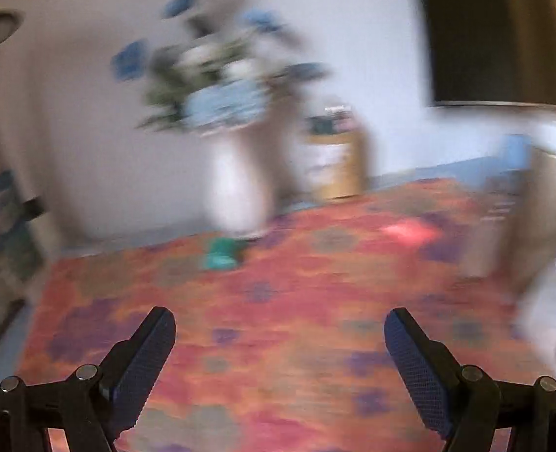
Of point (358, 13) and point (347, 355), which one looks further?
point (358, 13)

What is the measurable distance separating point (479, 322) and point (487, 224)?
0.102m

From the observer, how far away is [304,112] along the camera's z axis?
49.5 cm

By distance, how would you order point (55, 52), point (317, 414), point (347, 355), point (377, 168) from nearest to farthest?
point (317, 414) → point (347, 355) → point (55, 52) → point (377, 168)

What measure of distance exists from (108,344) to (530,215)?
0.450m

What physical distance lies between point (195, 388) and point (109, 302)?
19.3cm

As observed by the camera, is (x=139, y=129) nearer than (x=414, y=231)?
No

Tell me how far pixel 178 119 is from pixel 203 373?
0.322 metres

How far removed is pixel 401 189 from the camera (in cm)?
50.0

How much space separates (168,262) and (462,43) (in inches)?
24.13

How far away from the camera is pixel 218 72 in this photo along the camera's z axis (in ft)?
1.165

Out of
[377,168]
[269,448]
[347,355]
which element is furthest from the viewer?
[377,168]

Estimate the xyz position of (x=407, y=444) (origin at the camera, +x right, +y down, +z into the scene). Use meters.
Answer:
(0.094, 0.157, 0.160)

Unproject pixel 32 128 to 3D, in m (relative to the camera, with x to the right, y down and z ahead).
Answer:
(-0.438, -0.176, 0.383)

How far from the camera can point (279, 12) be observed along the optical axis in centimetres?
40.7

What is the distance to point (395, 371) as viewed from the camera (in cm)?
22.0

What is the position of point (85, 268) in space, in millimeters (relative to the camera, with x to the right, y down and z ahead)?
(-304, 67, 403)

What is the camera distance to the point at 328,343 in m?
0.260

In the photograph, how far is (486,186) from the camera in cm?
48.4

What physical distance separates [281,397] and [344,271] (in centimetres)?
17.3

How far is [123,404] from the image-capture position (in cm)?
6.3

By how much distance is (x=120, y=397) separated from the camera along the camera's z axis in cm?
6.3

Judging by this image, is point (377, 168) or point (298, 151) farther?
point (377, 168)
